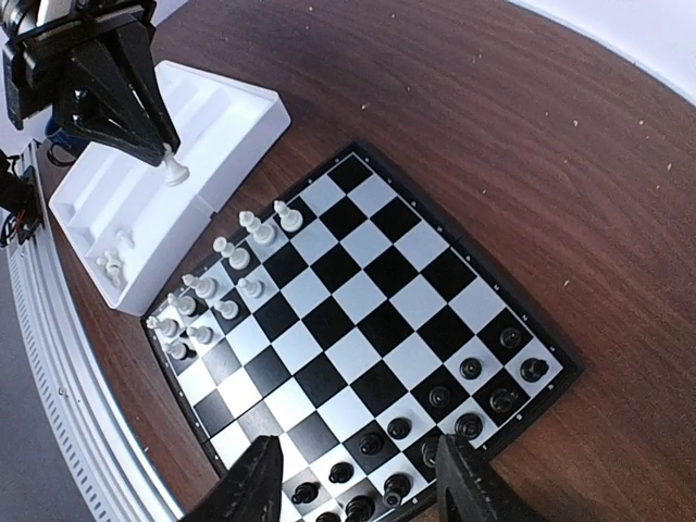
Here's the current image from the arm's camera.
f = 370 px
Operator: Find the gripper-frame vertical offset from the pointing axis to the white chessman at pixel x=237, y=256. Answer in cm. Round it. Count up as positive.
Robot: -4
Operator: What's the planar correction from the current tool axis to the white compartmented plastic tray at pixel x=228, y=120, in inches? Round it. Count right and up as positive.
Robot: -6, 3
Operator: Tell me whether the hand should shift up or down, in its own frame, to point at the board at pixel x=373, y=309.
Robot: down
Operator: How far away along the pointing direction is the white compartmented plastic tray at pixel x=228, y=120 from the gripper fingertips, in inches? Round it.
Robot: 15
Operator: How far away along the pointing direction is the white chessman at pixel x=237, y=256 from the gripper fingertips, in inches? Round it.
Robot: 9
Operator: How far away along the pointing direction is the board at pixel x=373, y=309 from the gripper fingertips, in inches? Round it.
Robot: 7
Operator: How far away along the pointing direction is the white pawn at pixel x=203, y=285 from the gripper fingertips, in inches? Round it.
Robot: 8
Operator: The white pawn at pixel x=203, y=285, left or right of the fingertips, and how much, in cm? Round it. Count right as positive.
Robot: -14
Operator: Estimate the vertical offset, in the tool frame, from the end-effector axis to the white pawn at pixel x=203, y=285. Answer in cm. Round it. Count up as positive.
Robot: -6
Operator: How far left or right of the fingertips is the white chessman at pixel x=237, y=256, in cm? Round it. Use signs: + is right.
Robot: -10
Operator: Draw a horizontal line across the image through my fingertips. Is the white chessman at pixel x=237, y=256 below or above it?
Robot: above
